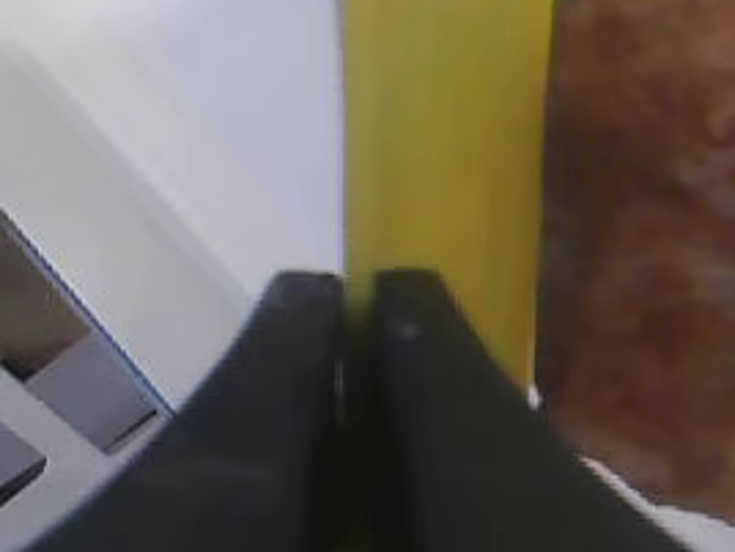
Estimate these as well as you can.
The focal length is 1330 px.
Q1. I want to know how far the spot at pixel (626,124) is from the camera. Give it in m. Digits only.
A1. 0.182

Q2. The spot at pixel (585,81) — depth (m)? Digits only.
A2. 0.183

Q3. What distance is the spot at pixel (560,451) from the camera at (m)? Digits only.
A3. 0.088

